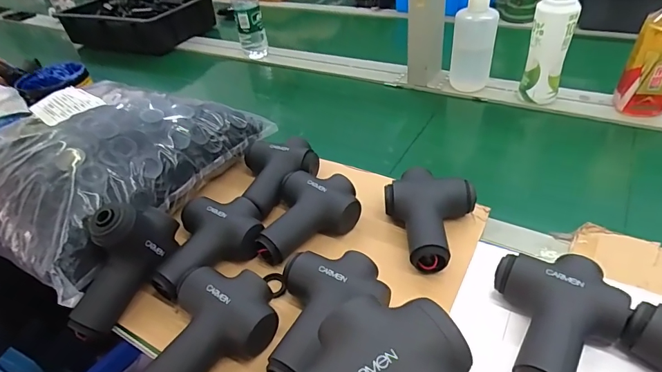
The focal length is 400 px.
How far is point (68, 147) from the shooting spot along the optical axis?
0.480m

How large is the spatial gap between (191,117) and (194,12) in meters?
0.736

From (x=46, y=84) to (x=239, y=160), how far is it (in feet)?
1.509

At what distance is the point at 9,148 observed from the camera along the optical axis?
1.580ft

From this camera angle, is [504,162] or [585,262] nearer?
[585,262]

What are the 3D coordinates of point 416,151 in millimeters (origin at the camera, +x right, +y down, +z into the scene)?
(139, -56, 657)

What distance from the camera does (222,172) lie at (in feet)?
2.025

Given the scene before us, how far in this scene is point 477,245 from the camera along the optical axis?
47.8cm

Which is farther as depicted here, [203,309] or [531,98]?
[531,98]

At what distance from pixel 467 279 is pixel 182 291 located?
304 mm

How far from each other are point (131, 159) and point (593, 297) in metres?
0.507

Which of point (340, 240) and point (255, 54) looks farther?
point (255, 54)

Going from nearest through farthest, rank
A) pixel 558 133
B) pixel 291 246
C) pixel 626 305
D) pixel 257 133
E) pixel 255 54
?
pixel 626 305
pixel 291 246
pixel 257 133
pixel 558 133
pixel 255 54

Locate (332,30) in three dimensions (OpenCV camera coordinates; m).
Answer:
(0.004, -0.547, 1.412)

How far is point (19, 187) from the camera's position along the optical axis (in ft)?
1.478

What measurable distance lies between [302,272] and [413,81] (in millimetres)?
513

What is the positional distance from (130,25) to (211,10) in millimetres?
233

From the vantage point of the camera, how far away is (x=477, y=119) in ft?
2.659

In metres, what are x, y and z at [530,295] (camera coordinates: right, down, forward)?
(0.189, 0.104, 0.381)

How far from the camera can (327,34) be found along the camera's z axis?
143.0cm

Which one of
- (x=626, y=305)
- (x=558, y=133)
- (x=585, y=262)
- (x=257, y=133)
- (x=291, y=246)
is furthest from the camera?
(x=558, y=133)

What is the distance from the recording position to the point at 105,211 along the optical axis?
40.4 centimetres

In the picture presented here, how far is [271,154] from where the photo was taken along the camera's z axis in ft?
1.901
